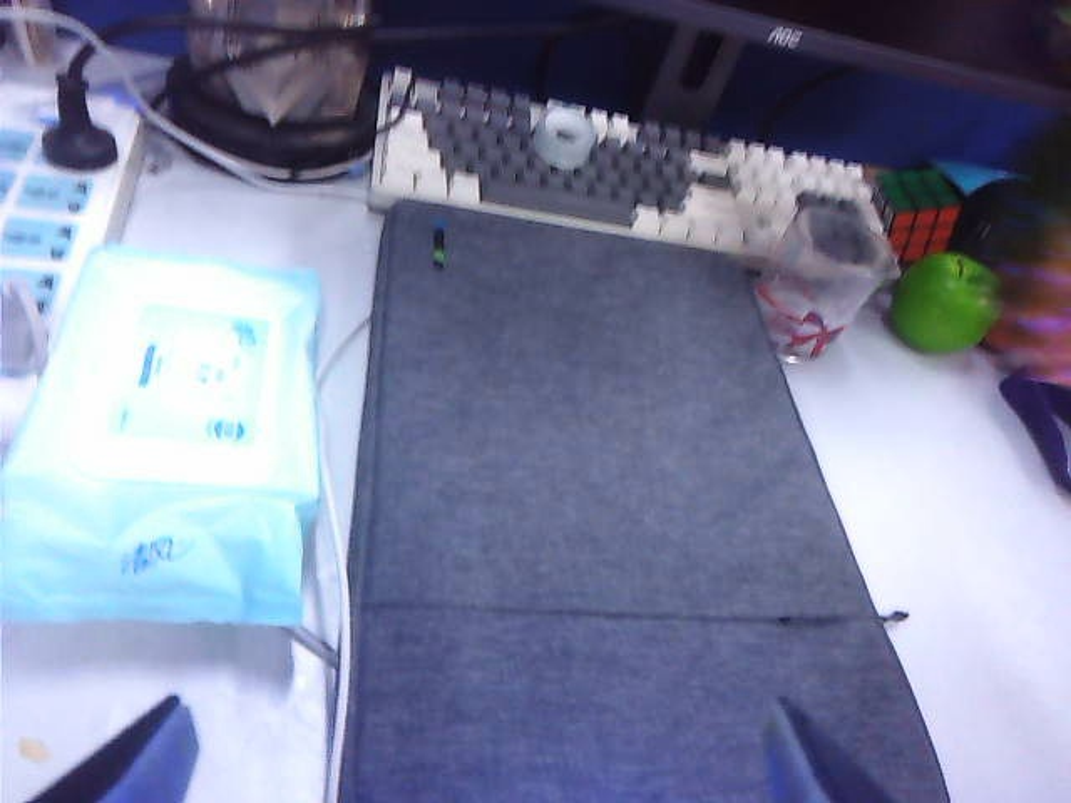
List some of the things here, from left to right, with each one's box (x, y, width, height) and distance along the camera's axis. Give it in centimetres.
light blue wipes package: [0, 248, 320, 376]; 31.7 cm
white power strip: [0, 75, 144, 256]; 41.7 cm
white tape roll: [0, 279, 47, 97]; 33.2 cm
black power plug: [42, 74, 75, 97]; 44.7 cm
dark gray fabric mat: [343, 202, 602, 599]; 39.0 cm
gray and white keyboard: [370, 69, 512, 189]; 57.5 cm
white tape roll: [534, 107, 63, 64]; 60.2 cm
black computer monitor: [597, 0, 474, 109]; 57.0 cm
clear plastic cup: [755, 202, 144, 161]; 52.9 cm
Rubik's cube: [875, 169, 86, 94]; 66.7 cm
green apple: [890, 253, 109, 100]; 60.3 cm

